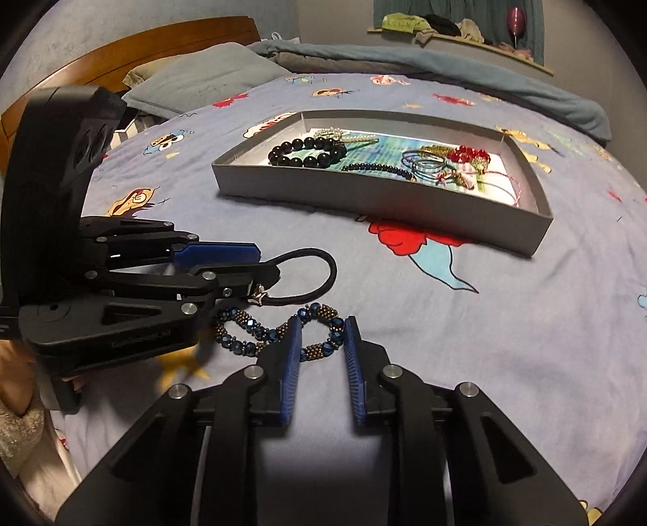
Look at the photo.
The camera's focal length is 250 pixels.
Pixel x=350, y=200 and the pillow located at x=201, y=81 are 0.892 m apart.
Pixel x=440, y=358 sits 0.098 m from the camera.
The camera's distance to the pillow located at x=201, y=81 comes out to 0.640 m.
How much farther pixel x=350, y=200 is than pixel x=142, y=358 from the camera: 0.105 m.
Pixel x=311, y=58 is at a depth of 0.882 m.
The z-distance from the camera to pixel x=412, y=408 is 0.061 m.
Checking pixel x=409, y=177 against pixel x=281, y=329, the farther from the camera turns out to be pixel x=409, y=177.
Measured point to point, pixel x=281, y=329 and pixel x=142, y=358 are 0.069 m apart.
